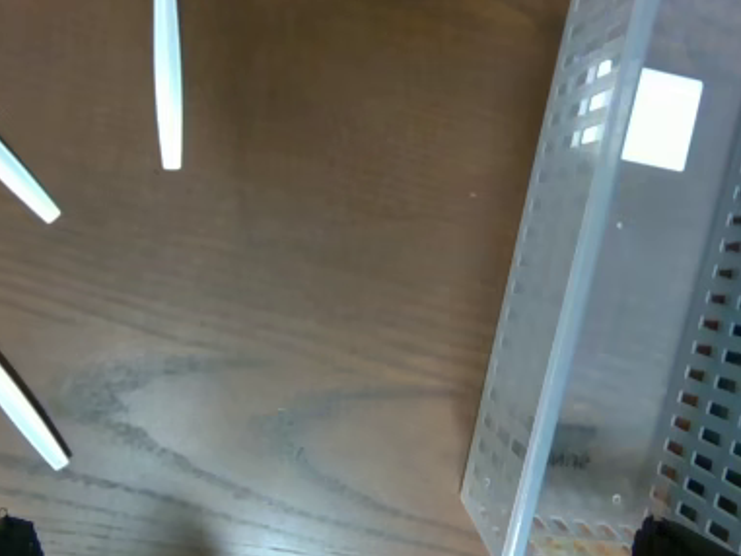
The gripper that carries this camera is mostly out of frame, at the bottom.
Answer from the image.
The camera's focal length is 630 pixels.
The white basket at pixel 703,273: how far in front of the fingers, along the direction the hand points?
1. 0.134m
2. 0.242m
2

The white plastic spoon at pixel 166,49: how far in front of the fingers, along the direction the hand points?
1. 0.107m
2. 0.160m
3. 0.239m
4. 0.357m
3

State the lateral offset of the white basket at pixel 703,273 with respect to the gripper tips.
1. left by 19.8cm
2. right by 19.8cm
2

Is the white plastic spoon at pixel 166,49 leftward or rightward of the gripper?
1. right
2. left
2

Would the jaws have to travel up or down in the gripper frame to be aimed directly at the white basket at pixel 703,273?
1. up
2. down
2

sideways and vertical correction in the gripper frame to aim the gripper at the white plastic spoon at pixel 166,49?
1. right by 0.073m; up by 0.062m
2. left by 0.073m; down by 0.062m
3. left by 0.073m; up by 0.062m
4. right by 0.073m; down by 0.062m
3

